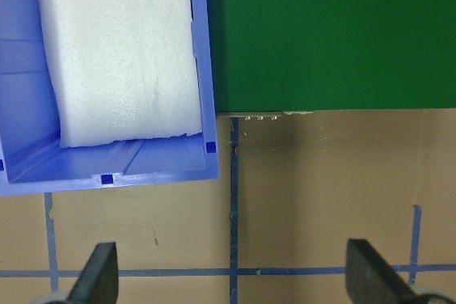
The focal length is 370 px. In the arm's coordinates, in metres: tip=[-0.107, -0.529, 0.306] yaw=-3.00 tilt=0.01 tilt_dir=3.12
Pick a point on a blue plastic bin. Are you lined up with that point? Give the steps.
Blue plastic bin: pixel (31, 164)
Spot straight below the gripper: (213, 158)
Offset right in the image ≈ -0.178 m
Offset up in the image ≈ -0.011 m
Image right, in the arm's axes = (cos(yaw), sin(yaw)) = (cos(-3.00), sin(-3.00)) = (-0.990, -0.141)
Image up, in the arm's axes = (-sin(yaw), cos(yaw)) = (0.141, -0.990)
Move = offset right × image right + offset up × image up = -0.178 × (-0.990, -0.141) + (-0.011) × (0.141, -0.990) = (0.175, 0.036) m
Target = tip + move = (-0.107, -0.529) + (0.175, 0.036) = (0.068, -0.493) m
Distance to move = √(0.175² + 0.036²) = 0.179 m
Lined up (within 0.02 m)? 0.179 ≥ 0.02, so no
